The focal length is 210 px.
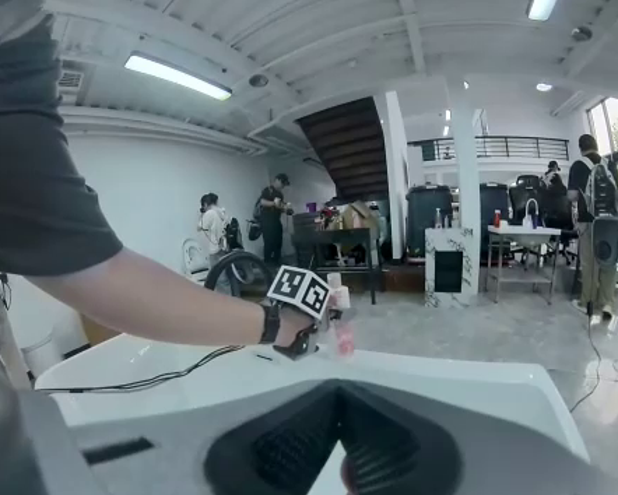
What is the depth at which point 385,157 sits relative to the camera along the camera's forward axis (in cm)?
355.4

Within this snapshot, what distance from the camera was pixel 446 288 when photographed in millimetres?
1780

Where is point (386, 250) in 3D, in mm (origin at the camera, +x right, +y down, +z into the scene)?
(1128, 35, 2964)

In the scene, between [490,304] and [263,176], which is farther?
[263,176]

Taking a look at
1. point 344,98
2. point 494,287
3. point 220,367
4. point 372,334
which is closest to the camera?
point 220,367

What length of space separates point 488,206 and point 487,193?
0.15m

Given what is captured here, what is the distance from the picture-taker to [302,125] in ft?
10.91

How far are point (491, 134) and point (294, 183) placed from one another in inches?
274.94

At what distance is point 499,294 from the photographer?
5.934 ft

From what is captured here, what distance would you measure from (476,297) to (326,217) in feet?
7.30

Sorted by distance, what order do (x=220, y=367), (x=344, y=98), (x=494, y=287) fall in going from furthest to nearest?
(x=344, y=98), (x=494, y=287), (x=220, y=367)

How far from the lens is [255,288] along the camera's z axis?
3227 millimetres

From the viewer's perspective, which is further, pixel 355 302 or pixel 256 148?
pixel 256 148

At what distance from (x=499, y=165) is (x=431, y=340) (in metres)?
7.63

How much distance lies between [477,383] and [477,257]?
7.300 ft

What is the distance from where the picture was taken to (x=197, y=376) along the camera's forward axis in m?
0.63

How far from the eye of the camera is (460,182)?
1.94 m

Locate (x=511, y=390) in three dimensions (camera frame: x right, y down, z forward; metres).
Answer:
(0.389, 0.273, 0.239)

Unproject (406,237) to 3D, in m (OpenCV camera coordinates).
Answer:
(1.330, -0.171, 2.737)

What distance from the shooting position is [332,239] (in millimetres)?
2370

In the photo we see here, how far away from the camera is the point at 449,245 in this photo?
174.1cm

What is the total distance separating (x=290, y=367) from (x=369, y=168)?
13.114 ft

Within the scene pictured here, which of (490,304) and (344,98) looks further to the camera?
(344,98)
